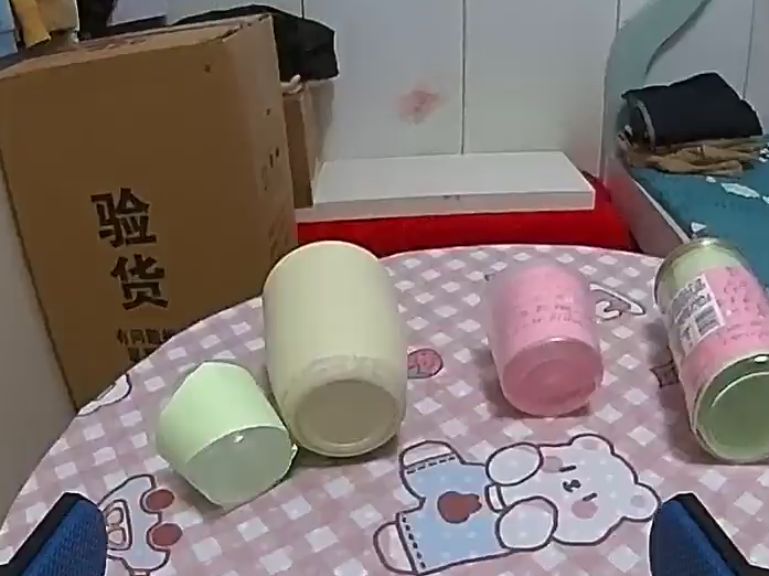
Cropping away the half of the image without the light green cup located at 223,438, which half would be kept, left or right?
left

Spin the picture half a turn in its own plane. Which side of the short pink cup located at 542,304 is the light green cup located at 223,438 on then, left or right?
right

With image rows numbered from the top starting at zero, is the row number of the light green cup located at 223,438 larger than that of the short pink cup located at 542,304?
yes

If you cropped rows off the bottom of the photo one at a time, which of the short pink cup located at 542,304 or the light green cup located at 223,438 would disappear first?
the light green cup

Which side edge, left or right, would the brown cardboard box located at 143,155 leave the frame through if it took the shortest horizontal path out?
left

